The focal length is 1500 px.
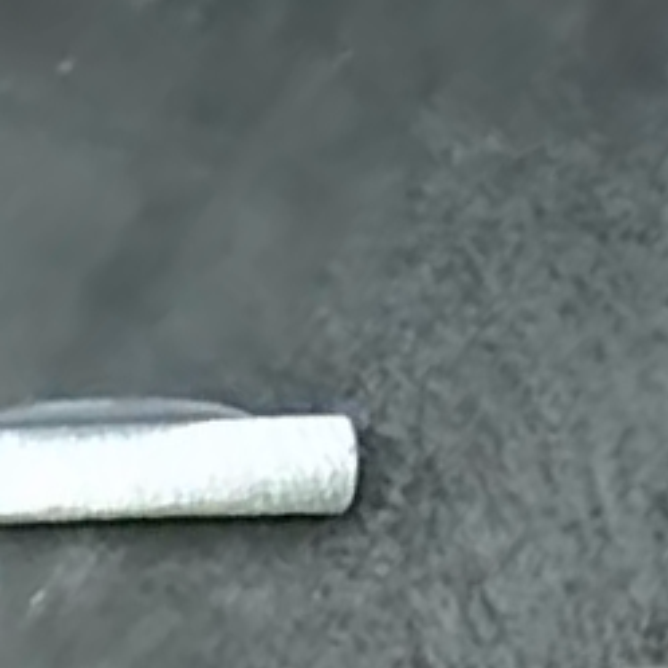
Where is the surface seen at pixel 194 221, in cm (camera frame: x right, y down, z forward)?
(-3.8, -3.0, 40.2)

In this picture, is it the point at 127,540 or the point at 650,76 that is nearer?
the point at 127,540

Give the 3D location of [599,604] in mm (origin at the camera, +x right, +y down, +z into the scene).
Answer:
(59, 61, 354)

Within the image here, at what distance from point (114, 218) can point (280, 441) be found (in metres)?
0.088

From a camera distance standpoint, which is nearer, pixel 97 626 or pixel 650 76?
pixel 97 626

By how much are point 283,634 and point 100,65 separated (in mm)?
182

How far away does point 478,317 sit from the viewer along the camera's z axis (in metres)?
0.391

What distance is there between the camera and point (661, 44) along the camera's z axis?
450 mm

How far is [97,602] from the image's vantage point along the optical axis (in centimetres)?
34.2

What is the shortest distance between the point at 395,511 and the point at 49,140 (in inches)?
5.69

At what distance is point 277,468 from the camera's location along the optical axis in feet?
1.138

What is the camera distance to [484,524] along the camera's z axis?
0.361 m

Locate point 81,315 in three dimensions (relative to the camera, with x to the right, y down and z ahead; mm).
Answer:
(-65, -5, 383)

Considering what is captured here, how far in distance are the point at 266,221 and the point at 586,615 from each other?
12.9 centimetres

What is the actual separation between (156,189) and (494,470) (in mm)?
119

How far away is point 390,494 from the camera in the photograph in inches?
14.23

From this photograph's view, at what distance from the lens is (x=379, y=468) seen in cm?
36.6

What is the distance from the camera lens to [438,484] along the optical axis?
0.365m

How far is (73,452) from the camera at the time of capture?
35.1cm

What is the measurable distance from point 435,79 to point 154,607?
0.579 feet
